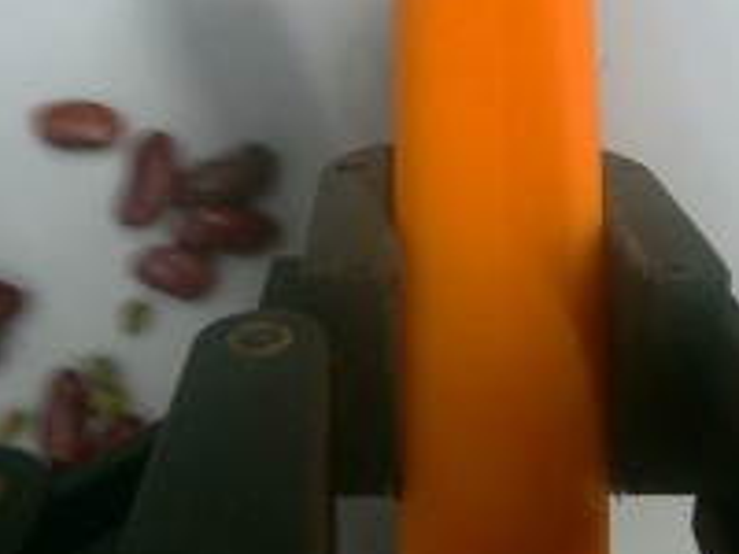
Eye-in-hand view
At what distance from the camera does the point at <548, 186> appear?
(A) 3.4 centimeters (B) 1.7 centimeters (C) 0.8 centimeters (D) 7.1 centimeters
(D) 7.1 centimeters
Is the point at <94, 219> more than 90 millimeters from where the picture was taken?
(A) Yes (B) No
(A) Yes
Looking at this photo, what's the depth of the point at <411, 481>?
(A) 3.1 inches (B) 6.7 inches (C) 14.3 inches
(A) 3.1 inches
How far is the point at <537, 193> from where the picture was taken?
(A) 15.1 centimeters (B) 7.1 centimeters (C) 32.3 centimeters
(B) 7.1 centimeters
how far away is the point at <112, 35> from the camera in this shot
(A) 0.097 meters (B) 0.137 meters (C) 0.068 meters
(B) 0.137 meters
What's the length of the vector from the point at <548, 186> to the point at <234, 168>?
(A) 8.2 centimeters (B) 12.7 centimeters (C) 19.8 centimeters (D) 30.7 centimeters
(A) 8.2 centimeters
